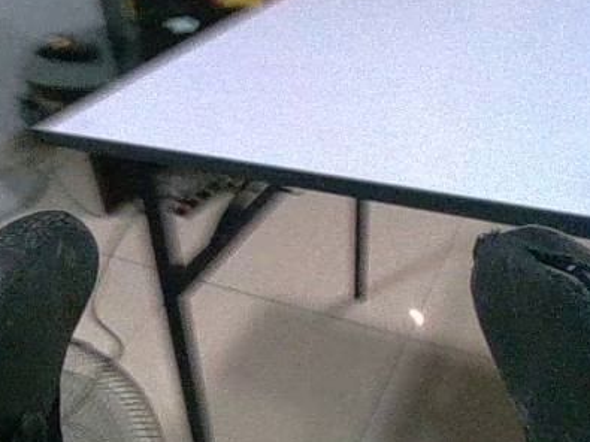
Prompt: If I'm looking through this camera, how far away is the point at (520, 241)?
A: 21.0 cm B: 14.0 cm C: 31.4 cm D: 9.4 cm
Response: D: 9.4 cm

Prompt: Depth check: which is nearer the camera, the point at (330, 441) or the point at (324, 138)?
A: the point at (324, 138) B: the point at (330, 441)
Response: A: the point at (324, 138)

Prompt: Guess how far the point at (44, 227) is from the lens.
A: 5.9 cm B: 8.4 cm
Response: B: 8.4 cm

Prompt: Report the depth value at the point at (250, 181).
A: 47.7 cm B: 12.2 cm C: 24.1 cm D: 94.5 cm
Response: A: 47.7 cm

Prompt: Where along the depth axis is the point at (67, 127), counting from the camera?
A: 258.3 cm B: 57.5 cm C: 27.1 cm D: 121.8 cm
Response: B: 57.5 cm

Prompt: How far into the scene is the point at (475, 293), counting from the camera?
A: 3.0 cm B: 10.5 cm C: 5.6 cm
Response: B: 10.5 cm

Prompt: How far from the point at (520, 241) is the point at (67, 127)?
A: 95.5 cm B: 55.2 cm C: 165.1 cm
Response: B: 55.2 cm

